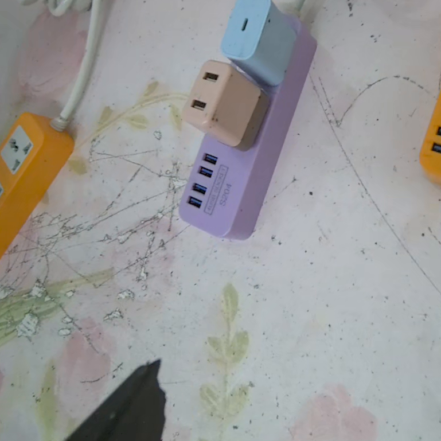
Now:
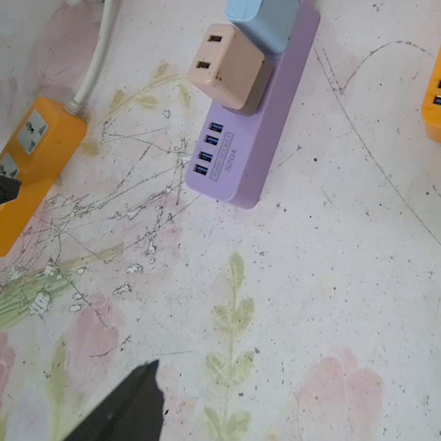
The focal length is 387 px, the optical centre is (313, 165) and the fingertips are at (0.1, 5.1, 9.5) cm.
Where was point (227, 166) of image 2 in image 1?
[221, 200]
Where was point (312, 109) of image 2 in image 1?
[308, 140]
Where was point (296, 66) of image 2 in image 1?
[292, 96]
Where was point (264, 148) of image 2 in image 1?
[259, 181]
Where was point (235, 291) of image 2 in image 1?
[230, 323]
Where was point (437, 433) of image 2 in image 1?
out of view
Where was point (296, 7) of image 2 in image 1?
[293, 39]
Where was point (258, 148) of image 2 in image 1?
[253, 182]
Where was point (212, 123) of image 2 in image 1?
[206, 154]
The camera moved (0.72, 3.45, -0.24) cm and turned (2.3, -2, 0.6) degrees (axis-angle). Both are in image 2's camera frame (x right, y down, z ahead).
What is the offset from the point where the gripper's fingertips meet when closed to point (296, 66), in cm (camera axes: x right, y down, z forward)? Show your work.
Match in image 1: (292, 96)
Lens distortion: small
Corrected for the turn = (292, 96) rotated by (-2.3, 2, -0.6) degrees = (305, 112)
Disparity in y = 112 - 66 = 46 px
Pixels from centre = 112 - 165 = -53 px
Depth = (focal length * move down - pixels from centre * move ahead) / disparity = (387 * 3.45 - (-53) * (-0.24)) / 46 = (1335.15 - 12.72) / 46 = 1322.43 / 46 = 28.7 cm
Right of the camera ~ -1.3 cm
Down from the camera ~ -6.9 cm
Offset = (right, down, depth) - fingertips = (-1.3, -6.9, 28.7) - (0.1, 5.1, 9.5) = (-1.4, -12.0, 19.2) cm
Would the fingertips close on that exact spot? no
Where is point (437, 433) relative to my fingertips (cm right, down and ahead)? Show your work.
Match in image 1: out of view, so can't triangulate
Estimated depth ~ 21.8 cm
Right of the camera ~ 7.0 cm
Down from the camera ~ 14.1 cm
Offset = (right, down, depth) - fingertips = (7.0, 14.1, 21.8) - (0.1, 5.1, 9.5) = (6.9, 9.0, 12.3) cm
Would the fingertips close on that exact spot? no
